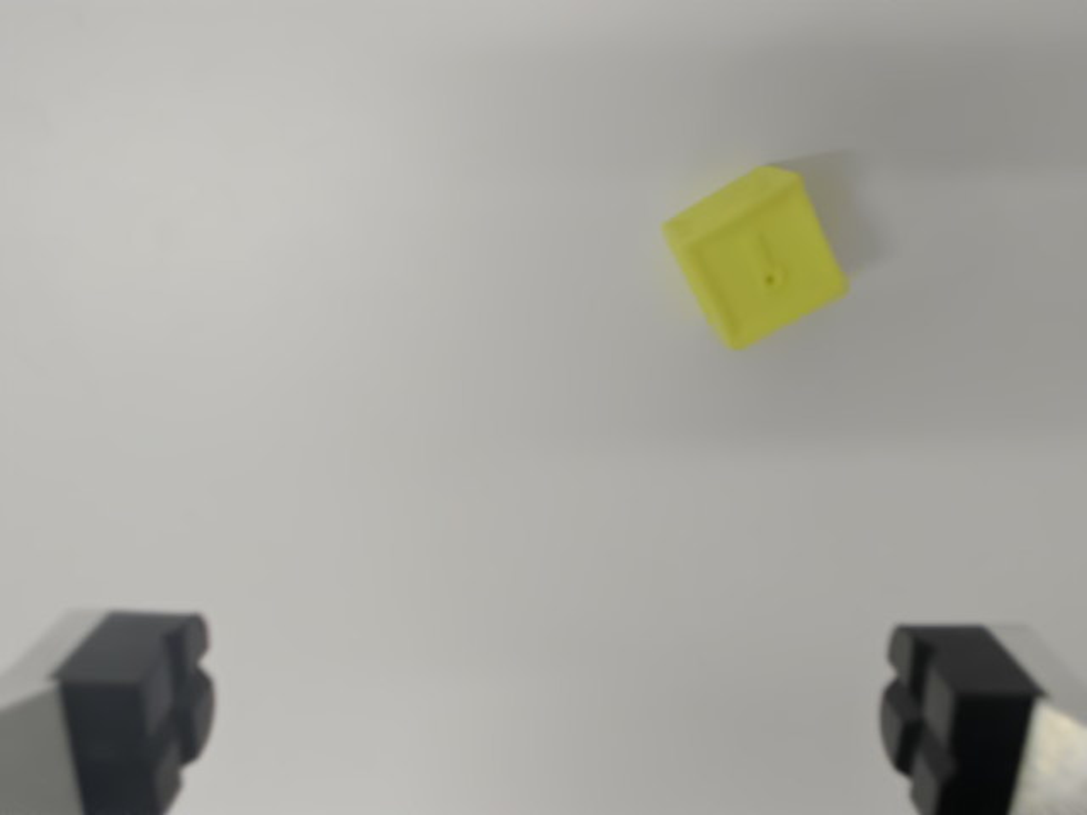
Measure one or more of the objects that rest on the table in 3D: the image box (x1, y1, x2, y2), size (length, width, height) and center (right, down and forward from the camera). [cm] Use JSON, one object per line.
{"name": "yellow cube", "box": [664, 166, 848, 348], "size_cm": [5.9, 5.7, 5.1], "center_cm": [8.9, -6.8, 37.7]}

